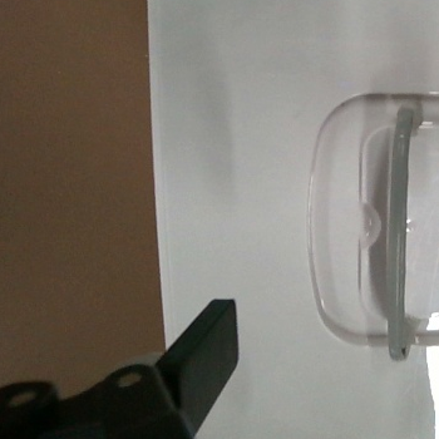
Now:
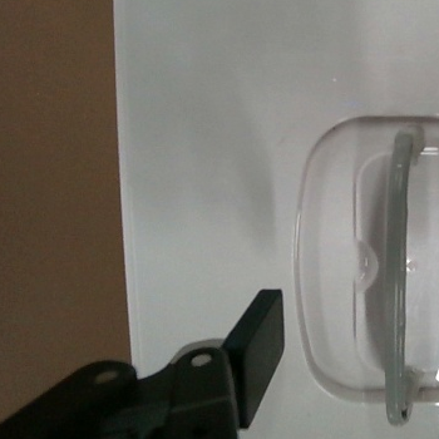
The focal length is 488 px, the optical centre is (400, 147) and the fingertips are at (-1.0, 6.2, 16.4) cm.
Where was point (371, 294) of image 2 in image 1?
[375, 250]
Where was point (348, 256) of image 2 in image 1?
[354, 217]
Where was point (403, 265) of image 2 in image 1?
[404, 226]
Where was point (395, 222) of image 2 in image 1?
[397, 188]
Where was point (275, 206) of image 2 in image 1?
[290, 173]
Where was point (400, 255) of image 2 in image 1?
[402, 218]
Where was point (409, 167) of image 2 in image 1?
[409, 139]
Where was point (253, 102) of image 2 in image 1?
[273, 80]
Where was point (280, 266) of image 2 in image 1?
[295, 225]
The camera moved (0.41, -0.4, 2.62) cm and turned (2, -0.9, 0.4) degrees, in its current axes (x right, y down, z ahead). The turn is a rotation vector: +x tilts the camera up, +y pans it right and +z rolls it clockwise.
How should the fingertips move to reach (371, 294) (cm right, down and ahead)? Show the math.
Same point in image 1: (375, 250)
Lens distortion: small
With the camera's turn undone = (375, 250) rotated by (-2, 0.9, -0.4) degrees = (383, 268)
Shift in y = 268 - 294 = -26 px
Pixels from centre = 268 - 147 = 121 px
Depth = (focal length * move down - pixels from centre * move ahead) / shift = (488 * (-0.4) - 121 * 2.62) / (-26) = (-195.2 - 317.02) / (-26) = -512.22 / (-26) = 19.7 cm
Right of the camera = (x - centre x) * depth / focal length = (371 - 400) * 19.7 / 488 = -1.2 cm
Down from the camera = (y - centre y) * depth / focal length = (294 - 147) * 19.7 / 488 = 5.9 cm
Offset = (right, down, depth) - fingertips = (-1.2, 5.9, 19.7) - (-1.0, 6.2, 16.4) = (-0.2, -0.3, 3.3) cm
Would the fingertips close on that exact spot? no
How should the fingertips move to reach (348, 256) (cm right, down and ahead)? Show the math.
Same point in image 1: (354, 217)
Lens distortion: small
With the camera's turn undone = (354, 217) rotated by (-2, 0.9, -0.4) degrees = (362, 235)
Shift in y = 235 - 256 = -21 px
Pixels from centre = 235 - 147 = 88 px
Depth = (focal length * move down - pixels from centre * move ahead) / shift = (488 * (-0.4) - 88 * 2.62) / (-21) = (-195.2 - 230.56) / (-21) = -425.76 / (-21) = 20.3 cm
Right of the camera = (x - centre x) * depth / focal length = (348 - 400) * 20.3 / 488 = -2.2 cm
Down from the camera = (y - centre y) * depth / focal length = (256 - 147) * 20.3 / 488 = 4.5 cm
Offset = (right, down, depth) - fingertips = (-2.2, 4.5, 20.3) - (-1.0, 6.2, 16.4) = (-1.2, -1.7, 3.9) cm
Would the fingertips close on that exact spot? no
